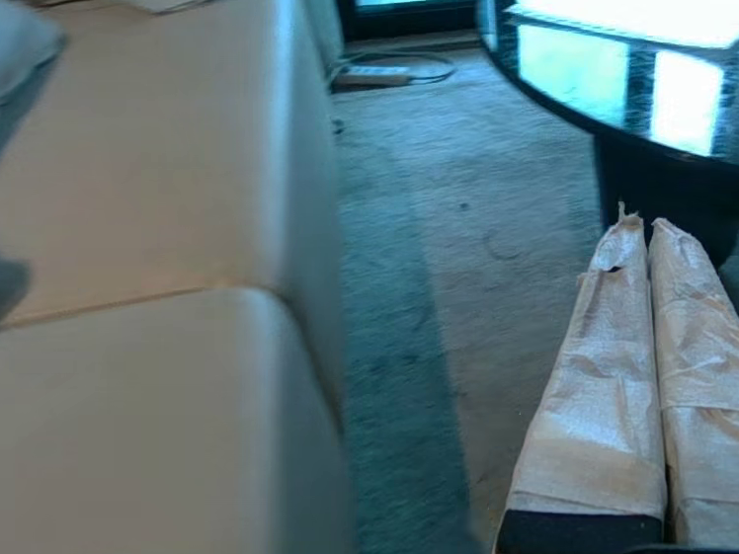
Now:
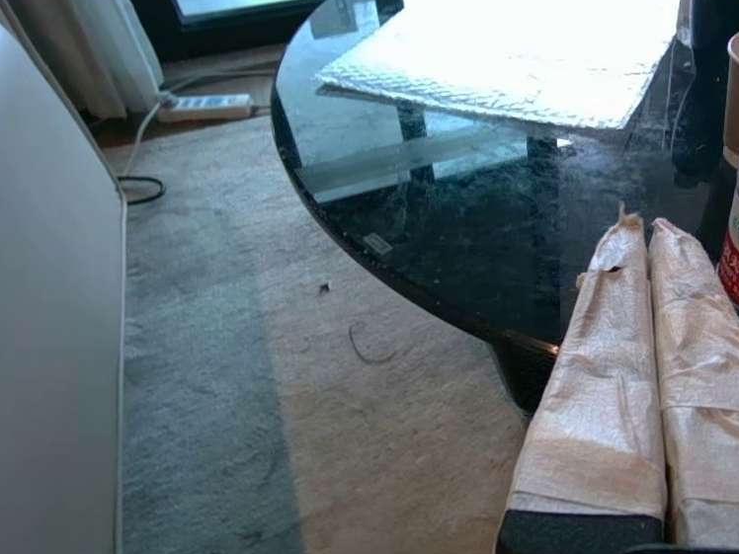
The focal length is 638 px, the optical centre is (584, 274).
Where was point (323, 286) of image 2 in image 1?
[463, 205]
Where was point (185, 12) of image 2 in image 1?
[360, 4]
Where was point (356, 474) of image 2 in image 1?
[487, 329]
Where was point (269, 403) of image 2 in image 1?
[422, 276]
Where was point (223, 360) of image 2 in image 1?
[388, 246]
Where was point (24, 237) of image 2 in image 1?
[307, 101]
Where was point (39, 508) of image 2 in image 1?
[323, 251]
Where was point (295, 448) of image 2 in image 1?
[442, 307]
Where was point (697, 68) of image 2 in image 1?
out of view
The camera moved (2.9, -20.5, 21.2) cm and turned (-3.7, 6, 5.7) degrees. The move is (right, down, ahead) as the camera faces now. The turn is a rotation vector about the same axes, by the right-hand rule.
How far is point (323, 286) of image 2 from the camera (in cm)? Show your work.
Same point in image 1: (463, 205)
Lens distortion: small
Without the rotation = (463, 205) rotated by (3.7, -6, -5.7) degrees = (382, 177)
Disparity in y = 177 - 286 = -109 px
Pixels from centre = 177 - 274 = -97 px
Depth = (focal length · move down - pixels from centre · move ahead) / disparity = (638 · (-20.5) - (-97) · 21.2) / (-109) = (-13079 - (-2056.4)) / (-109) = -11022.6 / (-109) = 101.1 cm
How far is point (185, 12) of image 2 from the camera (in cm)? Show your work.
Same point in image 1: (360, 4)
Lens distortion: small
Without the rotation = (360, 4) rotated by (3.7, -6, -5.7) degrees = (243, -31)
Disparity in x = 243 - 185 = 58 px
Pixels from centre = 243 - 584 = -341 px
Depth = (focal length · move right - pixels from centre · move ahead) / disparity = (638 · 2.9 - (-341) · 21.2) / 58 = (1850.2 - (-7229.2)) / 58 = 9079.4 / 58 = 156.5 cm
